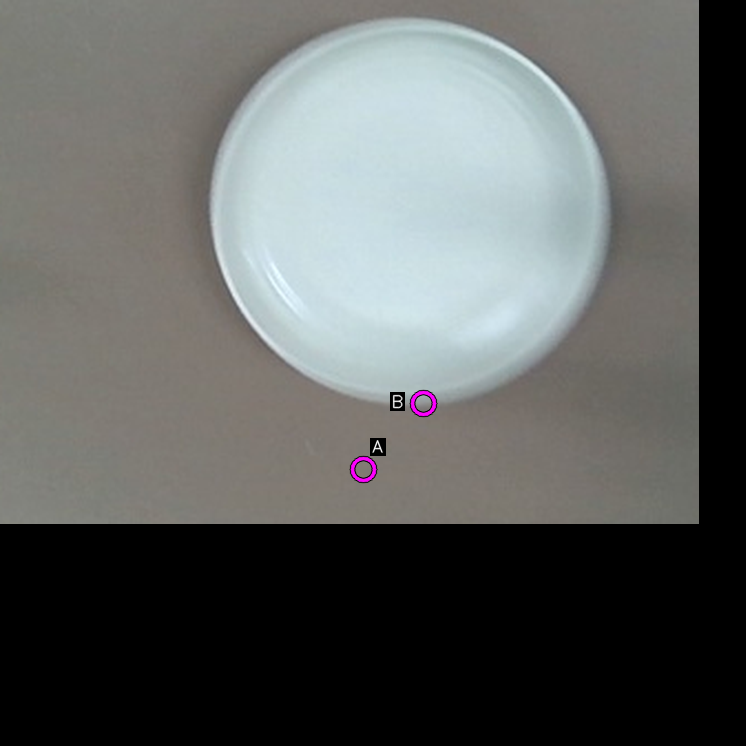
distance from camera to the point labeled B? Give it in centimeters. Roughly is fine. 49cm
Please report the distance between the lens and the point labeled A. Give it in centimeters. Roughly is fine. 51cm
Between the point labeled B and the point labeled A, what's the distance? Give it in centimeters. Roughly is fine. 6cm
